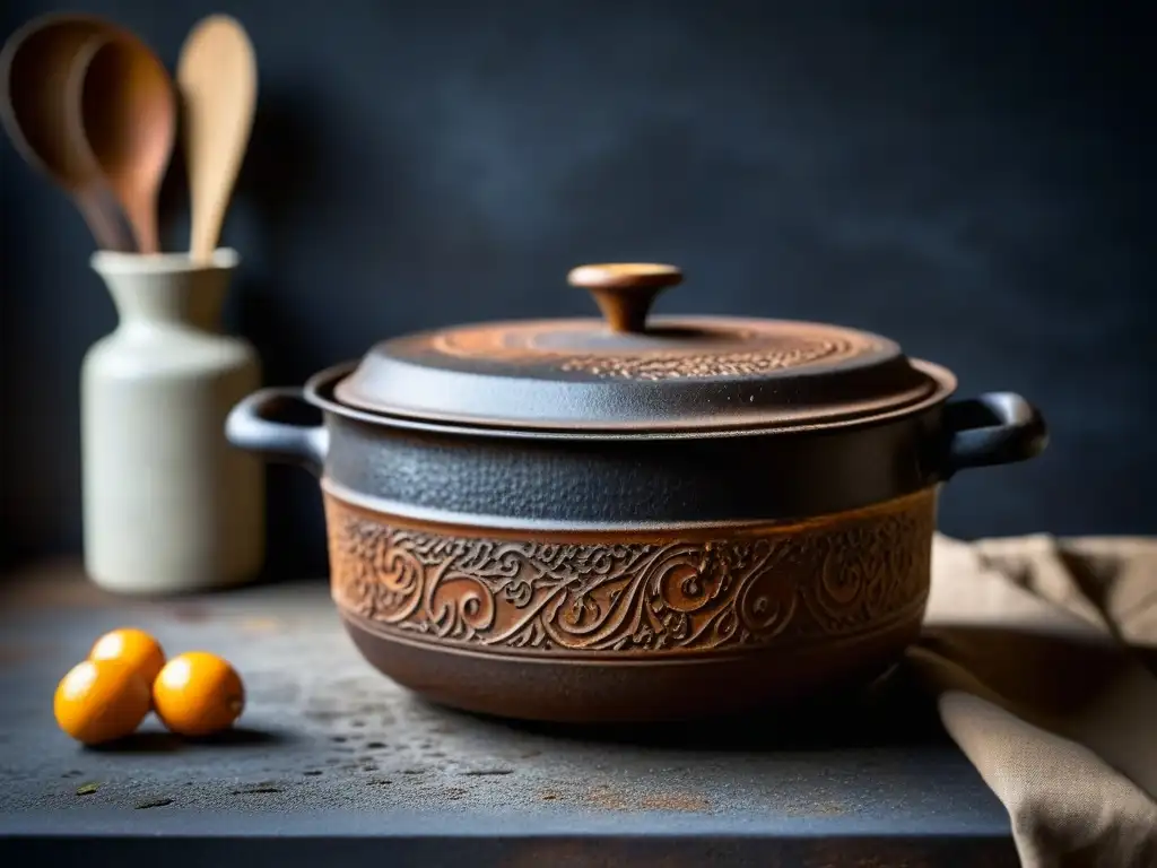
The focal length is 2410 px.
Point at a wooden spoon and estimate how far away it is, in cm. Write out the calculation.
Position in the image: (214, 119)
Edge pixels: (205, 260), (222, 15)
Apparent size = sqrt((222 - 205)^2 + (260 - 15)^2) = 246 px
Actual size ≈ 12.9 cm
Distance = focal length * actual size / apparent size = 2410 * 12.9 / 246 = 126.4 cm
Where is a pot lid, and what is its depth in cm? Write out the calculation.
Position in the image: (640, 370)
Edge pixels: (344, 379), (941, 379)
Apparent size = 941 - 344 = 597 px
Actual size ≈ 24.7 cm
Distance = focal length * actual size / apparent size = 2410 * 24.7 / 597 = 99.7 cm
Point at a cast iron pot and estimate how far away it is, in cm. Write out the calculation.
Position in the image: (632, 508)
Edge pixels: (233, 443), (1043, 443)
Apparent size = 1043 - 233 = 810 px
Actual size ≈ 33.2 cm
Distance = focal length * actual size / apparent size = 2410 * 33.2 / 810 = 98.8 cm
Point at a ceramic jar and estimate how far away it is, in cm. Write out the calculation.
Position in the image: (166, 432)
Edge pixels: (164, 253), (172, 591)
Apparent size = sqrt((172 - 164)^2 + (591 - 253)^2) = 338 px
Actual size ≈ 17.5 cm
Distance = focal length * actual size / apparent size = 2410 * 17.5 / 338 = 124.8 cm
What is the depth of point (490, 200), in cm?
131.1
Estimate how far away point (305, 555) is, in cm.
135.4
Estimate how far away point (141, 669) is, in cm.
103.3
